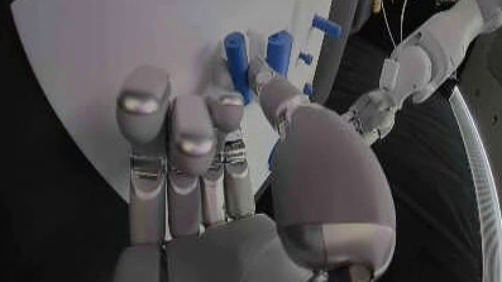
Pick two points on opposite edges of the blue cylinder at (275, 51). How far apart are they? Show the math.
Actual size ≈ 2.1 cm
Endpoints: (267, 50), (290, 54)
Size in pixels = √((290 - 267)² + (54 - 50)²) = 23 px
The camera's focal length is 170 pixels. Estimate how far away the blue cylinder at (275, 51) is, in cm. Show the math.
Distance = focal length × actual size / size in pixels = 170 × 2.1 / 23 = 15.5 cm
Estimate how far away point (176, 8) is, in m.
0.092
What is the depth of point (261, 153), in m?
0.310
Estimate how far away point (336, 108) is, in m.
1.230
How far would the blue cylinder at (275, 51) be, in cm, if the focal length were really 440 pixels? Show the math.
Distance = focal length × actual size / size in pixels = 440 × 2.1 / 23 = 40.2 cm
